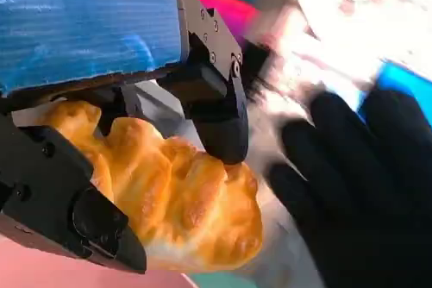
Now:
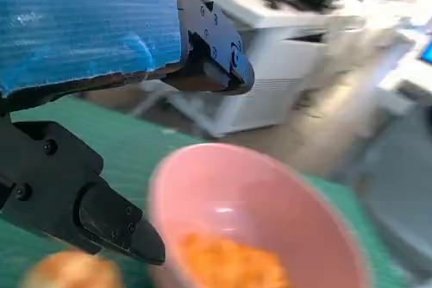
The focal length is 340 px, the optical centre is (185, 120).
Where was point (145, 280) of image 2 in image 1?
out of view
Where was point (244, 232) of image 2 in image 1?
out of view
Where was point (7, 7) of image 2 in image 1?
on the gripper
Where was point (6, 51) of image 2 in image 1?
on the gripper
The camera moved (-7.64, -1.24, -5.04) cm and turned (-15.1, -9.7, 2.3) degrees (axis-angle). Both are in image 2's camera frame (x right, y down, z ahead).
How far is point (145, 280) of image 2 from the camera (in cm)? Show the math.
Match in image 1: out of view, so can't triangulate
Depth ≈ 30.2 cm
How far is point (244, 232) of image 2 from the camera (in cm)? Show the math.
Match in image 1: out of view, so can't triangulate
Depth ≈ 36.8 cm
